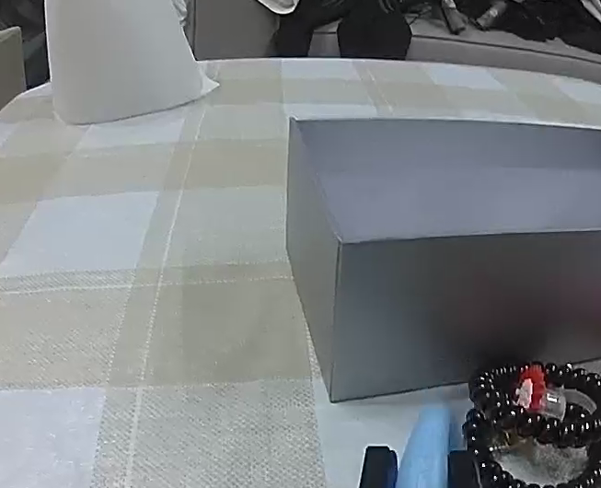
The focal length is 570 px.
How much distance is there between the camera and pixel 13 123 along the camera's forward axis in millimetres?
429

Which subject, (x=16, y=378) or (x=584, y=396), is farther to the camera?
(x=16, y=378)

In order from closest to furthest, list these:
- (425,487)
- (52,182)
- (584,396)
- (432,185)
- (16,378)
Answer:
(425,487), (584,396), (16,378), (432,185), (52,182)

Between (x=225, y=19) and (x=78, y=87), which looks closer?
(x=78, y=87)

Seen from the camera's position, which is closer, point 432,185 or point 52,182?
point 432,185

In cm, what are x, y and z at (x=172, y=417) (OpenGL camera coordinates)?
(-4.4, -5.6, -18.1)

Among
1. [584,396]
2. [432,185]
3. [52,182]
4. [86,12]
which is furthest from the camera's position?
[86,12]

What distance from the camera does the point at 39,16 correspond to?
122.8 centimetres

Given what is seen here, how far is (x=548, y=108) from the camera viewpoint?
488 mm

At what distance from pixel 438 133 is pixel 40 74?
4.127ft

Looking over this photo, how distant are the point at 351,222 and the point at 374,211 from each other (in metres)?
0.012

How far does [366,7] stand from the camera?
1218 millimetres

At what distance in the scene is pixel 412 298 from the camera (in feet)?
0.574

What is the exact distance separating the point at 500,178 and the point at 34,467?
237 millimetres

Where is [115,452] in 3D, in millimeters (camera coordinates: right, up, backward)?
(-62, -64, -168)

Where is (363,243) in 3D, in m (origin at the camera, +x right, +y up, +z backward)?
(0.018, 0.000, -0.162)

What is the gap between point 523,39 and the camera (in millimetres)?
1238

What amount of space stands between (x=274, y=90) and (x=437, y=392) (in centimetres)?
34.7

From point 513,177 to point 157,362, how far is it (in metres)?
0.186

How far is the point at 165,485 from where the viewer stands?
0.519 feet

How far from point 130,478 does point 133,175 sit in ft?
0.703

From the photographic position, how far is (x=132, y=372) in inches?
7.81

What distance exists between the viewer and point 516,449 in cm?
16.7
